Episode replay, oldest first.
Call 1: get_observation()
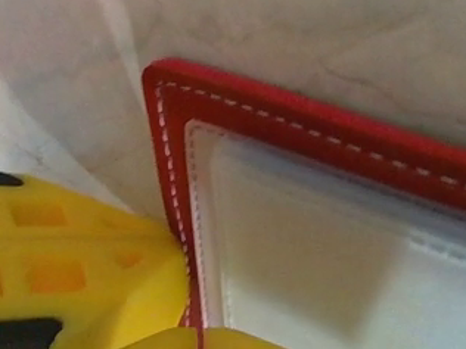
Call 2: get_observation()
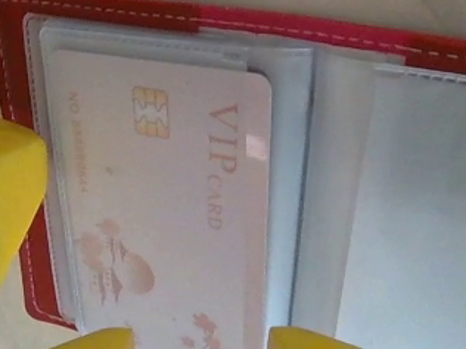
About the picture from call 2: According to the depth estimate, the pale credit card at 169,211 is 13.9 cm from the camera.
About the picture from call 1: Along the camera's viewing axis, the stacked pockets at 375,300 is 8.4 cm out.
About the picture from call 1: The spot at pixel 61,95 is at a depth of 12.3 cm.
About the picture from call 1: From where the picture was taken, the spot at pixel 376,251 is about 7.9 cm away.
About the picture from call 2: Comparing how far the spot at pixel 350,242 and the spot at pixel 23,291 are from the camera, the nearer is the spot at pixel 350,242.
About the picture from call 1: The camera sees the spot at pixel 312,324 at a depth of 9.6 cm.
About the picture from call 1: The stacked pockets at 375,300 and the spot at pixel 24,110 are 9.5 cm apart.
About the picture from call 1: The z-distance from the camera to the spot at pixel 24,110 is 13.8 cm.
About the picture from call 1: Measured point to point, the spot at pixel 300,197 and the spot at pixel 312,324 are 2.4 cm apart.
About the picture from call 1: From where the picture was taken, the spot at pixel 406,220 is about 7.5 cm away.
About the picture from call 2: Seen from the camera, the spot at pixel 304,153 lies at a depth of 11.9 cm.
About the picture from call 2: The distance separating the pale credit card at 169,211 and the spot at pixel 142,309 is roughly 3.5 cm.
